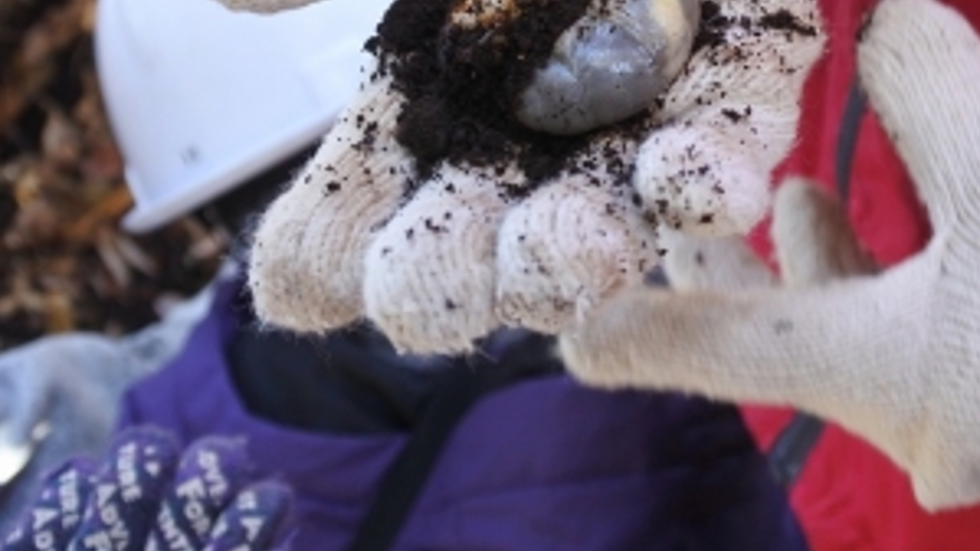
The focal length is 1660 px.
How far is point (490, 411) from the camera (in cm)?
55.5
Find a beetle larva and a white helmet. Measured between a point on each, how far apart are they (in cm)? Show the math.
Beetle larva: at (594, 37), depth ≈ 37.8 cm
White helmet: at (217, 54), depth ≈ 74.2 cm
Difference in the image plane ≈ 17.6 cm
Depth difference = 74.2 - 37.8 = 36.4 cm
Distance = √(difference in the image plane² + depth difference²) = √(17.6² + 36.4²) = 40.4 cm
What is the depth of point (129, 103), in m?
0.76
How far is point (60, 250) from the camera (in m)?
0.81
